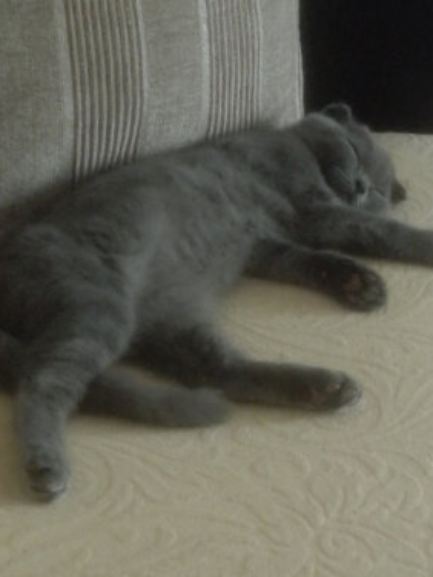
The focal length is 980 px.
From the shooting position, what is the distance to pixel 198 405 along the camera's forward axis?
34.7 inches

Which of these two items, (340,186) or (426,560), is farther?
(340,186)

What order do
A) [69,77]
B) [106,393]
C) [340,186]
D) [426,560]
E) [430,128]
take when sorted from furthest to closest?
[430,128] → [340,186] → [69,77] → [106,393] → [426,560]

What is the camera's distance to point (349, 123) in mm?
1376

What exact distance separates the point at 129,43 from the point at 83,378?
0.40 m

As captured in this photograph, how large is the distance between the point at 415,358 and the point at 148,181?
36 cm

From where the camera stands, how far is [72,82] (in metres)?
1.06

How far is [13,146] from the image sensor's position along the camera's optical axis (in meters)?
1.05

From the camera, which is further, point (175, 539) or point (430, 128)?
point (430, 128)

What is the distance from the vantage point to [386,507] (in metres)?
0.79

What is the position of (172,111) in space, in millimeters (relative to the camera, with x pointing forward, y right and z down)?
(1153, -51, -209)

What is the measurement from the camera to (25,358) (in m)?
0.92

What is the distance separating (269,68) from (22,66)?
0.35 m

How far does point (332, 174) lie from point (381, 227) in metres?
0.15

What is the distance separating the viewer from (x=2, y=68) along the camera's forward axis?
102 centimetres

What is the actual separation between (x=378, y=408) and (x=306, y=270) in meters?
0.25

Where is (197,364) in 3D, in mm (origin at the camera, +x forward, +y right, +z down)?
(960, -19, 74)

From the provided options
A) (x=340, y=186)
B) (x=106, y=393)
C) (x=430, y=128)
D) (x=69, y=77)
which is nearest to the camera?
(x=106, y=393)

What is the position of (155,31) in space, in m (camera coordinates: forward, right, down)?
(1.10, -0.07, -0.29)

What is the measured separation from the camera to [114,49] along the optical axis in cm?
108

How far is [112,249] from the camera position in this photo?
1.02 meters

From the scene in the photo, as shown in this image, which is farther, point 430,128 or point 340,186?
point 430,128

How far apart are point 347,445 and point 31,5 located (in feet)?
1.81
